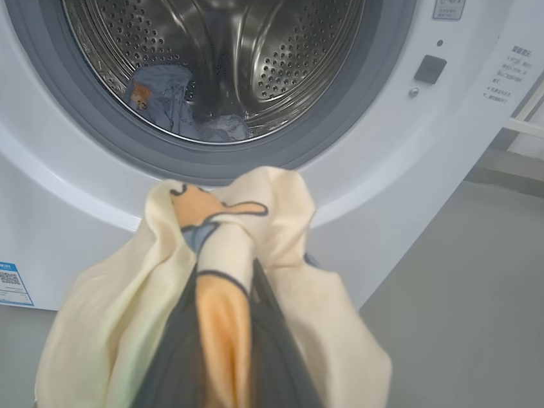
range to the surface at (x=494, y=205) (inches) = 44
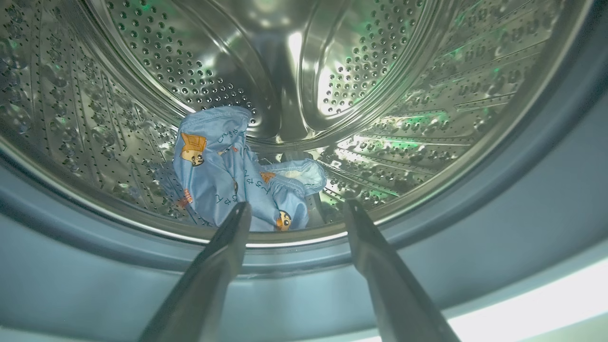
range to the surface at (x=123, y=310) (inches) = 5
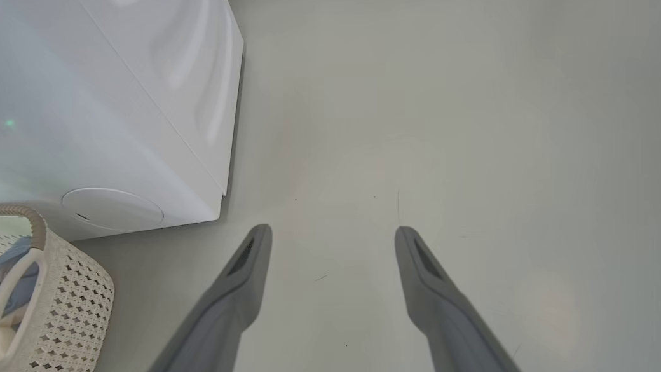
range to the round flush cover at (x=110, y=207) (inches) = 13
